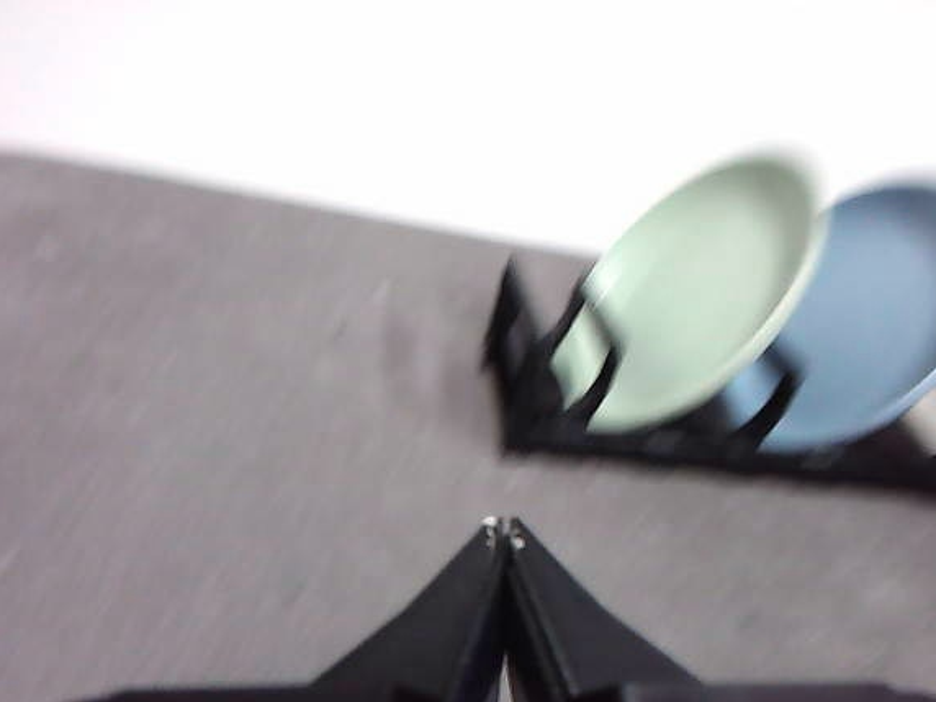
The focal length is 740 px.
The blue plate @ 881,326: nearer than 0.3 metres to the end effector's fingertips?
no

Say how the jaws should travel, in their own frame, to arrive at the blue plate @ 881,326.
right: 0.237 metres / down: 0.053 metres / forward: 0.339 metres

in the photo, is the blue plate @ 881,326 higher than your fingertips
yes

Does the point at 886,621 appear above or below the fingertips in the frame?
below

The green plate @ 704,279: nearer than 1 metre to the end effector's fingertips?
yes

